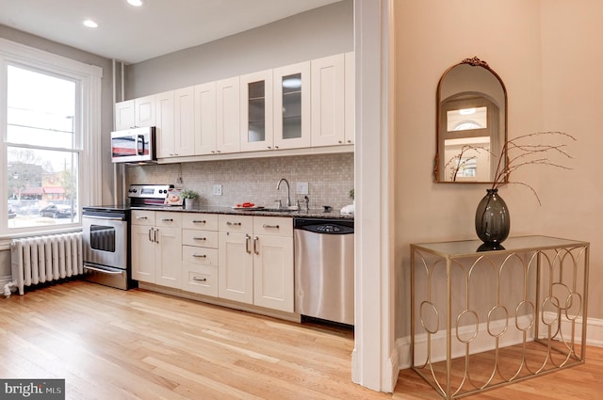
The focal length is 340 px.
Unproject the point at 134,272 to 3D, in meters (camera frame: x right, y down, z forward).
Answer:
(-1.82, 0.79, 3.69)

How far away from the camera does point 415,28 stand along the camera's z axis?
80.1 inches

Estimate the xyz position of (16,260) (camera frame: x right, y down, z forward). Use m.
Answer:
(-2.97, 0.63, 3.53)

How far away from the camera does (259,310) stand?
2955mm

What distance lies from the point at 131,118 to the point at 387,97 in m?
3.55

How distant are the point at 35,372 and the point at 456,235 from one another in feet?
8.71

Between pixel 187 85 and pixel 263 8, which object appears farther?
pixel 187 85

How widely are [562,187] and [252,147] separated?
2525mm

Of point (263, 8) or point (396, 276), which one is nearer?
point (396, 276)

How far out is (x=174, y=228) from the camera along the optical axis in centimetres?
341

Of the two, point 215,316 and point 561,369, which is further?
point 215,316

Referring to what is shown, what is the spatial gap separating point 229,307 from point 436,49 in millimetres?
2642

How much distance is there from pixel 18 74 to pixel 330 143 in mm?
3575

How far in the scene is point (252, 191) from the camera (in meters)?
3.71

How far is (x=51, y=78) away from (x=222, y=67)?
6.78 feet

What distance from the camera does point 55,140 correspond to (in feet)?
13.3

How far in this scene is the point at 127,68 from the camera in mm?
4664

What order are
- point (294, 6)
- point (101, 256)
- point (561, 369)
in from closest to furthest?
point (561, 369)
point (294, 6)
point (101, 256)

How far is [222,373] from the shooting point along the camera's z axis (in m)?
1.97

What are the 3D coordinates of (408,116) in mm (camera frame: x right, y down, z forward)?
(645, -506, 2043)

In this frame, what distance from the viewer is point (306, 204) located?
11.1 ft

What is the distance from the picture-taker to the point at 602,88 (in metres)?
2.24

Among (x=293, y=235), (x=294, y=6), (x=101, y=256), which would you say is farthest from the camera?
(x=101, y=256)
